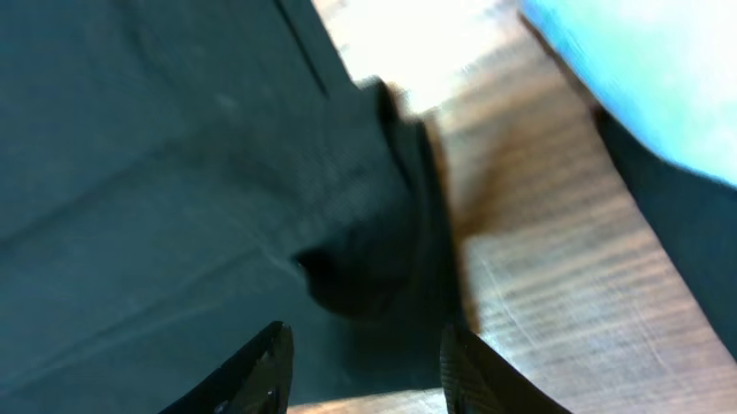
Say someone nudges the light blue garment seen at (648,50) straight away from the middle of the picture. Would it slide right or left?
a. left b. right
b
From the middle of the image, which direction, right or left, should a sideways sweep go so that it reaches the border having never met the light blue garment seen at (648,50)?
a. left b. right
a
